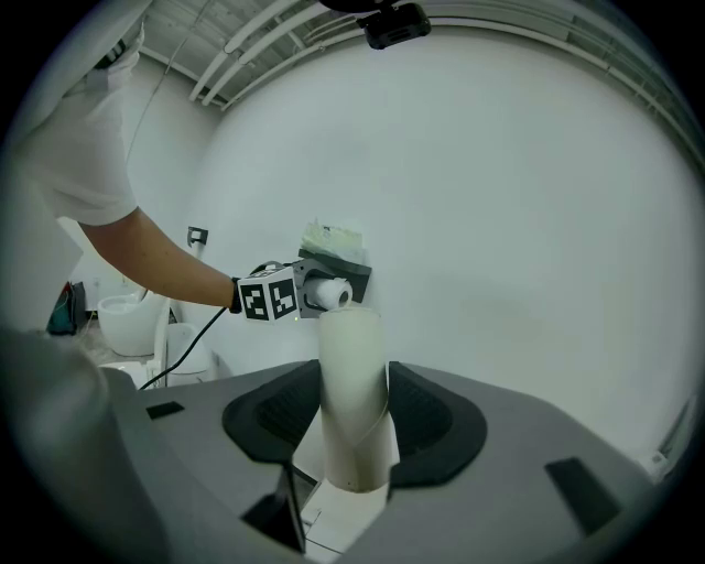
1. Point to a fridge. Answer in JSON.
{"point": null}
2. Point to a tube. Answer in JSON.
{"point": [350, 365]}
